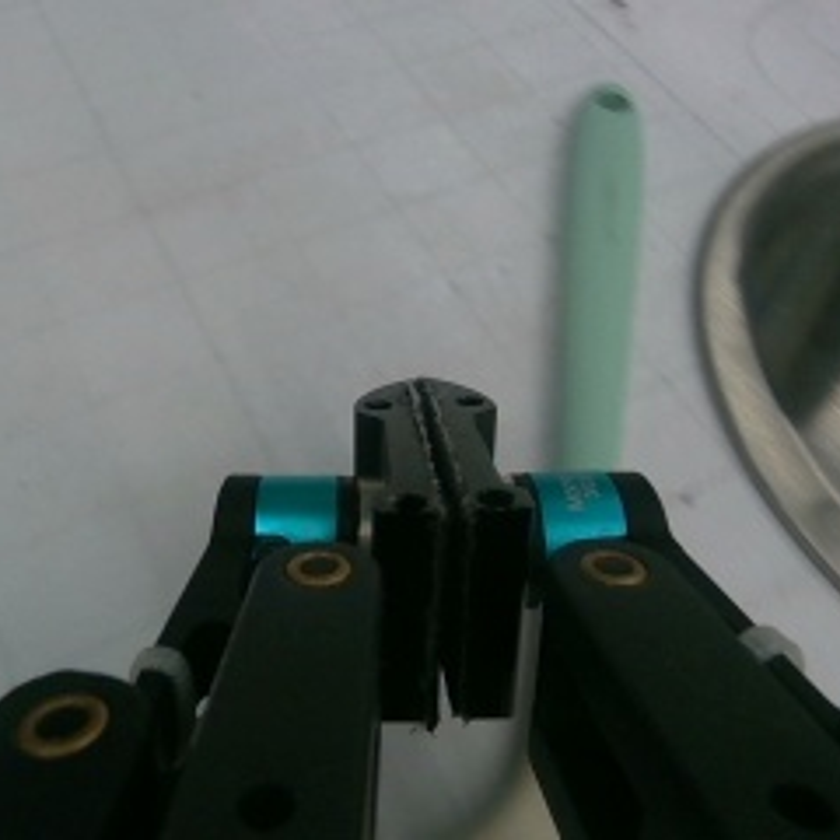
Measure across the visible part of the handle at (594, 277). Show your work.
Real size ≈ 1.6 cm
Opposite edges: (554, 275), (635, 281)
Apparent size = √((635 − 554)² + (281 − 275)²) = 81 px
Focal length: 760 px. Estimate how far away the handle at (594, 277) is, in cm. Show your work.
Distance from the camera = focal length × real size / apparent size = 760 × 1.6 / 81 = 15.0 cm
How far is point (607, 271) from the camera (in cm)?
15.2
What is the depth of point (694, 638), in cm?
6.2
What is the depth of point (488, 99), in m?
0.177
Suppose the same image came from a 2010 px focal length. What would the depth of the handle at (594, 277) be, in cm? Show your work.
Distance from the camera = focal length × real size / apparent size = 2010 × 1.6 / 81 = 39.7 cm
